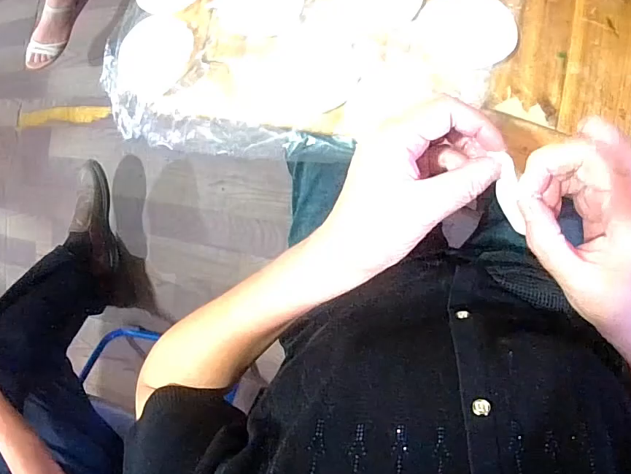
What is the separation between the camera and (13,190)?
1218mm

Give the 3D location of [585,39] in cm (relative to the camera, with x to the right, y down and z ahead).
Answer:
(23.7, -19.2, 32.6)

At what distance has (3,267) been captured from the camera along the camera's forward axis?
1.260m

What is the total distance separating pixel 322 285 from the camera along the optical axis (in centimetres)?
28.1

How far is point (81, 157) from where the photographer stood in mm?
1164

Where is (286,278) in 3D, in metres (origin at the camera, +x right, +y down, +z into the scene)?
(-0.019, 0.027, 0.294)

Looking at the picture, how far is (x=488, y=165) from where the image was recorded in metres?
0.240

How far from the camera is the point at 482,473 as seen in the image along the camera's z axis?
0.648 feet

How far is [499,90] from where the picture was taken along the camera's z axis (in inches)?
13.84

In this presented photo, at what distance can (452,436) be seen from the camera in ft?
0.730

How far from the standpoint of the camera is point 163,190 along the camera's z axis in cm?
112.8

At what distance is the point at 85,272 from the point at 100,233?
0.101m

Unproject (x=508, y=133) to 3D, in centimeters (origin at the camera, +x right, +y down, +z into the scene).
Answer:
(16.2, -9.4, 35.4)

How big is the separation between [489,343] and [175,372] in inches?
9.58
